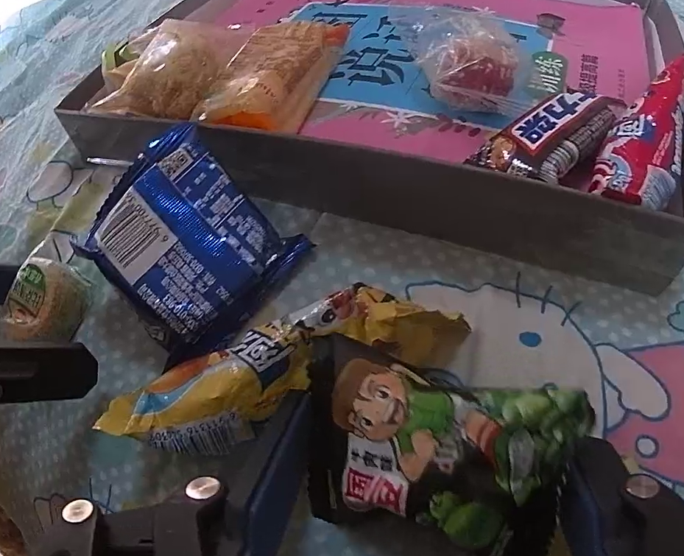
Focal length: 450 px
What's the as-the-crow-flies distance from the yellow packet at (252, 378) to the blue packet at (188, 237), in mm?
53 millimetres
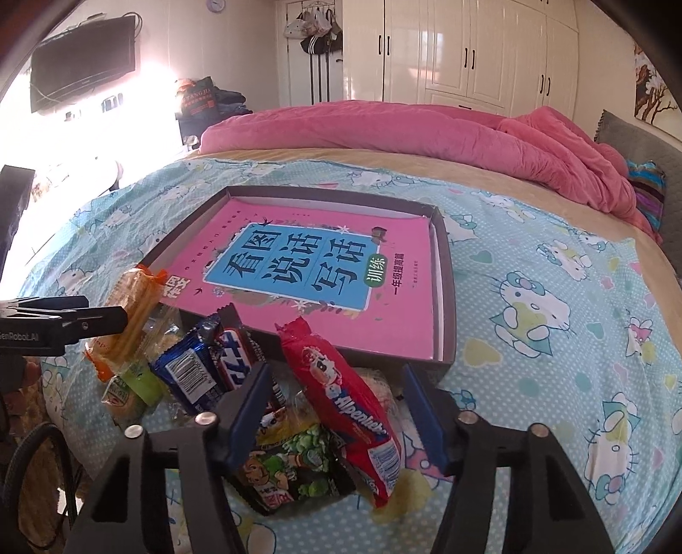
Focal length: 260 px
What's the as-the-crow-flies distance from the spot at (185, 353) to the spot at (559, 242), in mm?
502 millimetres
